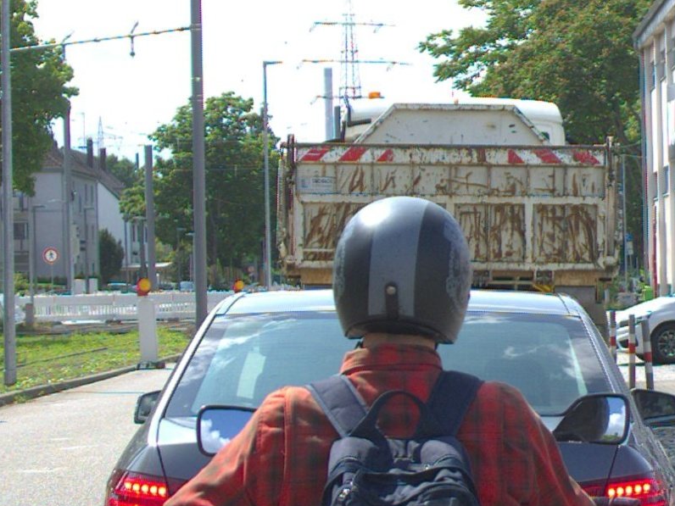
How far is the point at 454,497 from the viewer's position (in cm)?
461

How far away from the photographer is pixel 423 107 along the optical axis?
27.1 meters

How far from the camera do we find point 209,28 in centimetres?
7037

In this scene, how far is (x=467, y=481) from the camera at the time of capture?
4.73m
